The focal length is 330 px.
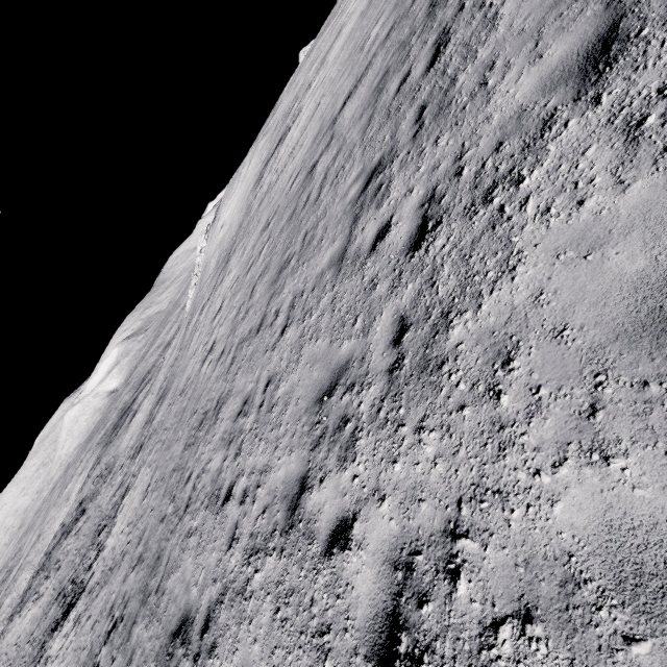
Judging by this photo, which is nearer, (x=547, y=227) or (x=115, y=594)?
(x=547, y=227)

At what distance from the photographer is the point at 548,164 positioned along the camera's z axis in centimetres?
301

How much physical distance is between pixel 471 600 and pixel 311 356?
13.4 feet

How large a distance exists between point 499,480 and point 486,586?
0.66 meters

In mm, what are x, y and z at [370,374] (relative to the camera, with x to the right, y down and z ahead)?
(462, 514, 4160)

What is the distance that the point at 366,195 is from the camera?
20.9 ft

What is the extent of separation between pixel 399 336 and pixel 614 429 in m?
2.25

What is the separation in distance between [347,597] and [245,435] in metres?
4.59

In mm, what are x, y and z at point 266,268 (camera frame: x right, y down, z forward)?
(-2353, -2280, 11672)

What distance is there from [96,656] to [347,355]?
15.6 metres

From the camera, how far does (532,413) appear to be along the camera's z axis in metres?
2.34

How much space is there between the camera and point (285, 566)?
422cm

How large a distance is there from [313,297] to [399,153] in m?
3.03

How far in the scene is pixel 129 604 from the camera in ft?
34.7

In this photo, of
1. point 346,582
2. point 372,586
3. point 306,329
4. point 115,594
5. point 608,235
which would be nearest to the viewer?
point 608,235

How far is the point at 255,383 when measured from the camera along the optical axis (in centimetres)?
795

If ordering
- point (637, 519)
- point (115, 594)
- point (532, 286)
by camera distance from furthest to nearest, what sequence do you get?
point (115, 594) → point (532, 286) → point (637, 519)

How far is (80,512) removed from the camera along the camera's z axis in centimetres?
3950

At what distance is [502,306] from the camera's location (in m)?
2.87

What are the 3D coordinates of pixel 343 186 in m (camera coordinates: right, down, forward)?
(0.23, -3.44, 7.78)

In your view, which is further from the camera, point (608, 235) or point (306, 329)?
point (306, 329)

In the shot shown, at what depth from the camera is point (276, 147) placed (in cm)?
2281

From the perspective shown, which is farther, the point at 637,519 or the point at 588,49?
the point at 588,49
